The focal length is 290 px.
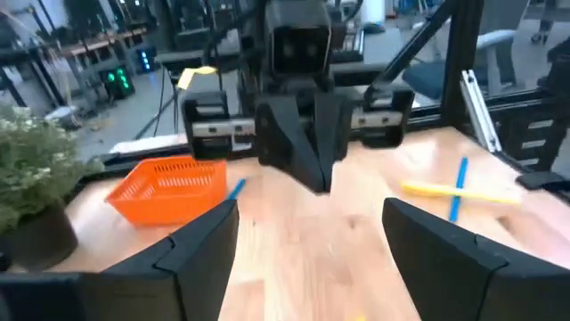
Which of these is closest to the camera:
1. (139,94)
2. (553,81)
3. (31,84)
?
(553,81)

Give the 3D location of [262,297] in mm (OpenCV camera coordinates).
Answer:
(-26, 139, 299)

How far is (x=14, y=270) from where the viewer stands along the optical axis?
38.0 cm

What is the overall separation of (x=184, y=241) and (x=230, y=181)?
43.5cm

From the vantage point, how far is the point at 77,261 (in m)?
0.380

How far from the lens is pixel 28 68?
3.323 m

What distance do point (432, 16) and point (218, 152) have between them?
0.438m

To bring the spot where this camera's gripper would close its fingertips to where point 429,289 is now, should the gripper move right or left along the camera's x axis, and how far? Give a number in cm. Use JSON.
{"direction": "right", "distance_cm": 2.9}

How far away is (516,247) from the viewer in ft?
1.004

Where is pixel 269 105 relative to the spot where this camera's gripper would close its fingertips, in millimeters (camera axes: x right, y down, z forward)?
(-23, -60, 99)

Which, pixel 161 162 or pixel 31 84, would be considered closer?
pixel 161 162

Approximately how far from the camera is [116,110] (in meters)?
3.848

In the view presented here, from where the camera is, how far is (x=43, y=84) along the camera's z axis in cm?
345.7

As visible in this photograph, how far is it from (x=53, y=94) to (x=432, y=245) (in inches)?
181.93

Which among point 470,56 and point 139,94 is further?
point 139,94

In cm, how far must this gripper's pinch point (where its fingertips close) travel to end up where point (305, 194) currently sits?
33.1

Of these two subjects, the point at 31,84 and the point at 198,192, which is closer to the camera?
the point at 198,192

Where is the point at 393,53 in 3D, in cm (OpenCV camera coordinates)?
(30.7, -31.6, 83.2)

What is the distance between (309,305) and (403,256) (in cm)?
22.2

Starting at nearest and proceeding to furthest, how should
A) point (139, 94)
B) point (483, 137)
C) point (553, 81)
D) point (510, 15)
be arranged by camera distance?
point (483, 137)
point (553, 81)
point (510, 15)
point (139, 94)

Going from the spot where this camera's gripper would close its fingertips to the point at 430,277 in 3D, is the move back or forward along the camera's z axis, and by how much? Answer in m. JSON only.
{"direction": "back", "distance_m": 0.032}

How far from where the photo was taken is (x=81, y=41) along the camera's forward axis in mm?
3849

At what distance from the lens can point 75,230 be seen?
0.441m

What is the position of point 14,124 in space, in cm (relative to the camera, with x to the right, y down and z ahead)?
(-29.2, -4.2, 30.6)

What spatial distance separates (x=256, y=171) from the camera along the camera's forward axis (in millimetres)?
515

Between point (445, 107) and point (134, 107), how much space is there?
4.092 metres

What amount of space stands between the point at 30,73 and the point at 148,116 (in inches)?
56.82
